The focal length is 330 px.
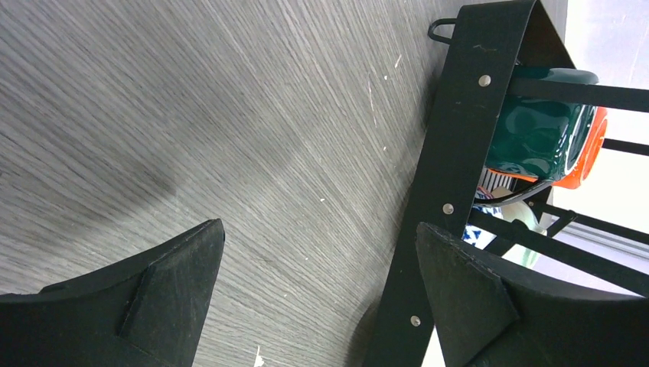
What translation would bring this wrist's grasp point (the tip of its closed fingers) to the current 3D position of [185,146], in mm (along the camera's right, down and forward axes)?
(-63, -36, 8)

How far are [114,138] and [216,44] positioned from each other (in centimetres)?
6.2

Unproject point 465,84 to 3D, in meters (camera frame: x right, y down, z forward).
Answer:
(0.103, -0.073, 0.240)

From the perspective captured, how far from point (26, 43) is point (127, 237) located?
84mm

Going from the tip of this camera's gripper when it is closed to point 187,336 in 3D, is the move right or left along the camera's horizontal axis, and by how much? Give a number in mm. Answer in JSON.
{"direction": "left", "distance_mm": 42}

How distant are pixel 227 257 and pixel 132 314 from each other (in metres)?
0.12

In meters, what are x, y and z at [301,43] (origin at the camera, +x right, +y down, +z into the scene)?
(-0.013, -0.079, 0.186)

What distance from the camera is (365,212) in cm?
27.7

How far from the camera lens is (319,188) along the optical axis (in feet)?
0.76

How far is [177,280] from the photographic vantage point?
0.10 metres

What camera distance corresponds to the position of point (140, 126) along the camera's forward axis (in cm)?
14.2

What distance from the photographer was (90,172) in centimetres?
13.4

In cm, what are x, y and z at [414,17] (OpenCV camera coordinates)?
(6.8, -12.5, 24.7)

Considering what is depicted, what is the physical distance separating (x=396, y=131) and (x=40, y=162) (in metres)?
0.23

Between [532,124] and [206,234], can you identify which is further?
[532,124]

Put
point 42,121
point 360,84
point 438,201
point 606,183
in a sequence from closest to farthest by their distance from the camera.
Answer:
point 42,121 → point 360,84 → point 438,201 → point 606,183

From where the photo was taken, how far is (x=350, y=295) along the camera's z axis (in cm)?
29.9

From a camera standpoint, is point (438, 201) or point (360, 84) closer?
point (360, 84)

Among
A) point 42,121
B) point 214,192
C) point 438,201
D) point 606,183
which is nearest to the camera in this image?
point 42,121

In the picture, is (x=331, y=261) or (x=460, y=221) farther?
(x=331, y=261)

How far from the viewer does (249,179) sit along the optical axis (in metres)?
0.19

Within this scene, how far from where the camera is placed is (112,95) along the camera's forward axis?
13.1cm

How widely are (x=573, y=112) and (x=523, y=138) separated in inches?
1.29

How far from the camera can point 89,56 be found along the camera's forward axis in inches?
4.84

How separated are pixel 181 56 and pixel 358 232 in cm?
18.9

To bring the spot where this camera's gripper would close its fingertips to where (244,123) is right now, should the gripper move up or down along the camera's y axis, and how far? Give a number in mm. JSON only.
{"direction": "up", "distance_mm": 51}

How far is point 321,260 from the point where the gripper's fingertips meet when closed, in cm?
11.4
